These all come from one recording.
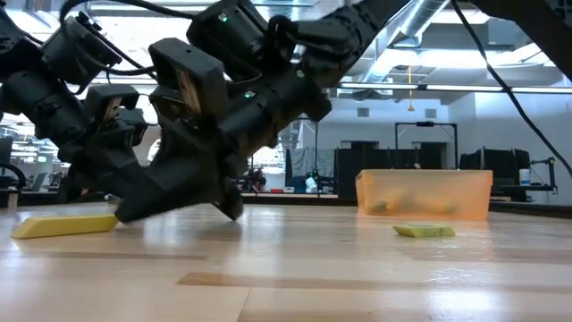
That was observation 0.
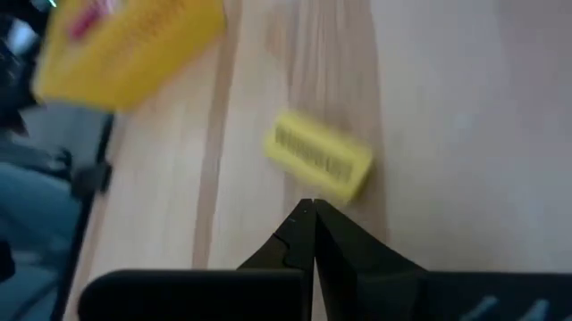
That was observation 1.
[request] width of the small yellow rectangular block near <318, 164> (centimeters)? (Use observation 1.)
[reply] 2.3
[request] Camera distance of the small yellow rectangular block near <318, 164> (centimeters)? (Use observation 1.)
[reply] 11.4
